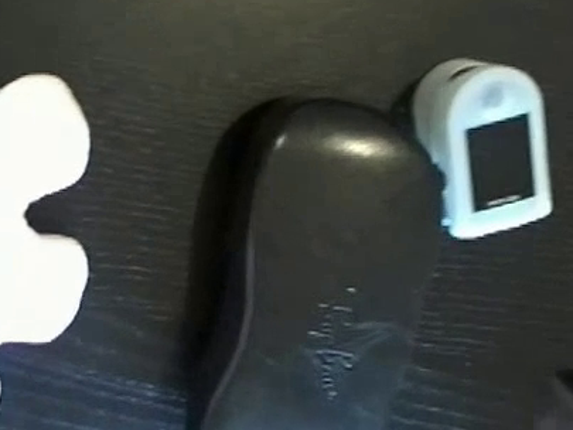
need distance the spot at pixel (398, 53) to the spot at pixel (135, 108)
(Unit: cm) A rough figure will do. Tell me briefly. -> They're about 10 cm apart.
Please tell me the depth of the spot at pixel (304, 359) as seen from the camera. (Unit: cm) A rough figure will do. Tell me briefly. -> Maybe 39 cm.
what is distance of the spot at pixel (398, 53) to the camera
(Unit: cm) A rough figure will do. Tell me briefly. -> Maybe 42 cm.
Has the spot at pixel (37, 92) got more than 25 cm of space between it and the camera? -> yep
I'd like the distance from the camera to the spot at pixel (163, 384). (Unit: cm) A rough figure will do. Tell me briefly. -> 42 cm from the camera.
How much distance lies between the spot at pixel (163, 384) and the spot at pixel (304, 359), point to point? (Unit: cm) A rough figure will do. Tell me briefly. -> Somewhere around 7 cm.
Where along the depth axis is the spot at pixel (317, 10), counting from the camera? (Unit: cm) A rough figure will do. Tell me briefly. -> 40 cm, roughly.
